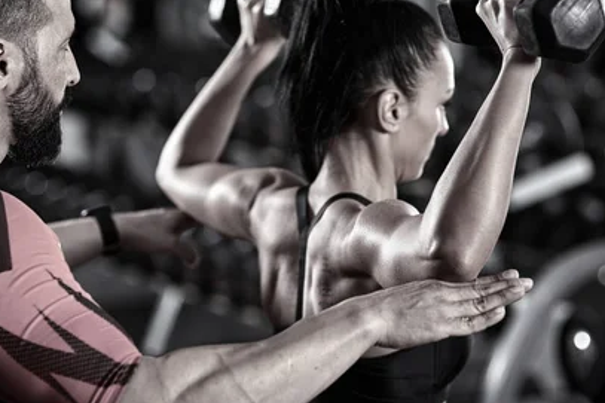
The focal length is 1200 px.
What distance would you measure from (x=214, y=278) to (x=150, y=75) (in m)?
1.52

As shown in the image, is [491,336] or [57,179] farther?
[57,179]

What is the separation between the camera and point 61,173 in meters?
5.42

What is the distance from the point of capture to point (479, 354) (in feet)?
14.6

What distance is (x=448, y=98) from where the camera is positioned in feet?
4.97

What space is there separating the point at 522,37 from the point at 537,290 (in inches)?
81.3

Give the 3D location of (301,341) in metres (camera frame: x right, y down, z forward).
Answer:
(0.00, 0.14, 1.18)

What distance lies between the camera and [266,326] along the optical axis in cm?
455

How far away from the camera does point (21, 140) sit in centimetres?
133

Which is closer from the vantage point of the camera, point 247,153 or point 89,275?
point 247,153

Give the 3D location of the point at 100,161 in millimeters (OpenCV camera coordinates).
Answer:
(-933, -185, 5492)

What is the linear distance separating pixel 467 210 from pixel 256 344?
25 cm

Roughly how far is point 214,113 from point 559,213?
275 centimetres

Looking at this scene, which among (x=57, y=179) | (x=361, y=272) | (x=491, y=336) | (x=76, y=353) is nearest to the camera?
(x=76, y=353)

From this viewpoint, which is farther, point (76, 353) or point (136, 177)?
point (136, 177)

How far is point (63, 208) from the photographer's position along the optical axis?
5.01m

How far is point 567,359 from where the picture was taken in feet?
10.9

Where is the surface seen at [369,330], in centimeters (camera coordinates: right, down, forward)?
(7, 13, 120)

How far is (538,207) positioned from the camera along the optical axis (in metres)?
4.40

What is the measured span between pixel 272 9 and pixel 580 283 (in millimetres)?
1829

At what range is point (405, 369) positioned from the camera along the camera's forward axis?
1478 mm

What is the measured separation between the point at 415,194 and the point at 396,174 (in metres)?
2.53

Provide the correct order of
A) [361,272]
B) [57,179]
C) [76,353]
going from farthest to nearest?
1. [57,179]
2. [361,272]
3. [76,353]
